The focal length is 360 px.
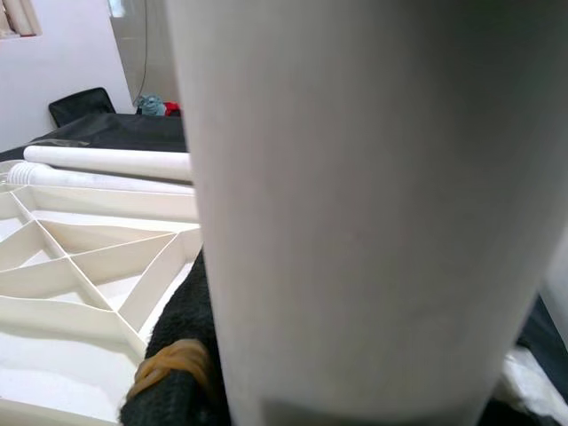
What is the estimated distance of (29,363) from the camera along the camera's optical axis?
243mm

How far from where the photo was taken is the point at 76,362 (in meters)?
0.242

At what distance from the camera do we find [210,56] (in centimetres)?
4.8

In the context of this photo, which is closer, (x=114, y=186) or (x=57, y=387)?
(x=57, y=387)

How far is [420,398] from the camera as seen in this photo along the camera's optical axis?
0.063 meters

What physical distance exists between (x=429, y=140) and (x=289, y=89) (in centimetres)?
1.8

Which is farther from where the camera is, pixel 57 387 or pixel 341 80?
pixel 57 387

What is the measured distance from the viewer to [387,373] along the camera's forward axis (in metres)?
0.061

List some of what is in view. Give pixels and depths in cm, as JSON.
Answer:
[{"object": "leg", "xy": [355, 203], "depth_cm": 4.8}]

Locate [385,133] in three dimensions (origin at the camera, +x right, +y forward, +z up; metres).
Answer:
(0.012, 0.044, 0.009)

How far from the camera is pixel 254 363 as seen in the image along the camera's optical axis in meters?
0.064

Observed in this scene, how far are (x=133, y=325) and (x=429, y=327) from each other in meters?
0.248

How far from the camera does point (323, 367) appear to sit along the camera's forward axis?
0.200ft

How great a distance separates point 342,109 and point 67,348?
285 mm

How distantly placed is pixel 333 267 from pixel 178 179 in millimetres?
394

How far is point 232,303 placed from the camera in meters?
0.062

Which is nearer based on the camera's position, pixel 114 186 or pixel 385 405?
pixel 385 405

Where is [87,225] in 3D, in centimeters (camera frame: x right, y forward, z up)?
(-19.8, 35.9, -1.6)
